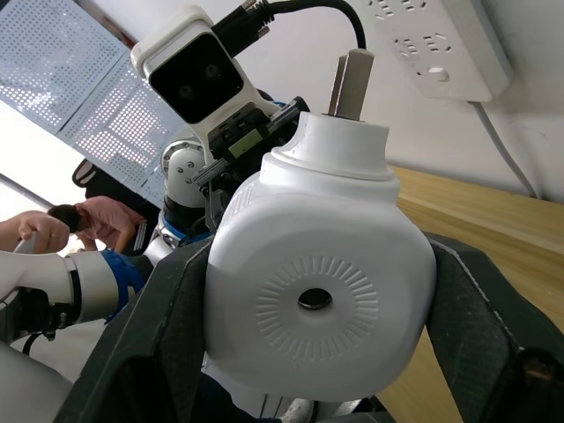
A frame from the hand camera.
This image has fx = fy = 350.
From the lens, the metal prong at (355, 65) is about three inches away.
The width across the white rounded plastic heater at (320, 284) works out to two inches.
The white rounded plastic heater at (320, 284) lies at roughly three inches from the camera.
